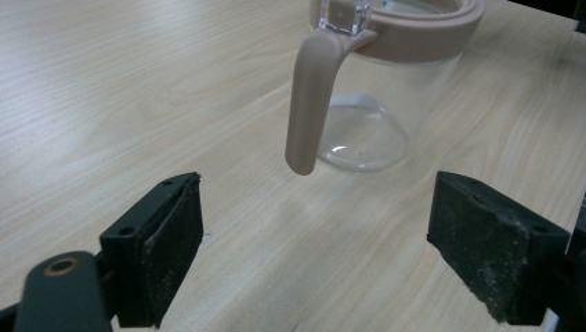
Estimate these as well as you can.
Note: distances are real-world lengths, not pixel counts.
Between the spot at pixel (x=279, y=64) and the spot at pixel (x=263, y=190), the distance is 0.136 m.
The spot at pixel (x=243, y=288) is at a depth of 0.136 m.
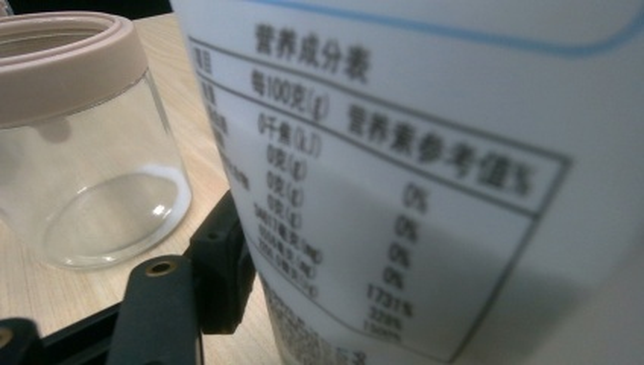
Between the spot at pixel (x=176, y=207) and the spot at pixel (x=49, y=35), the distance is 0.092 m.
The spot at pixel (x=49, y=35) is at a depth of 0.144 m.
